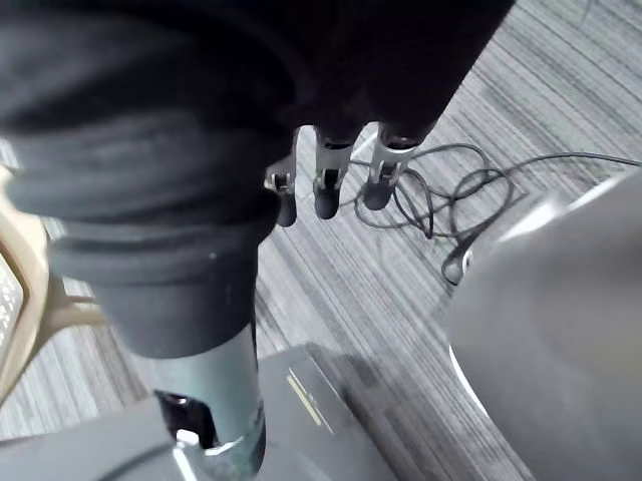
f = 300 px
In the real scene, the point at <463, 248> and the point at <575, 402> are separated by 41.4 cm, point to point.
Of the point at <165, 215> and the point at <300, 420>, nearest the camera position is the point at <165, 215>.
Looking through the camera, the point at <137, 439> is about 30.2 cm away.
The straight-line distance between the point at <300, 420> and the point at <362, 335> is 20.2 cm.
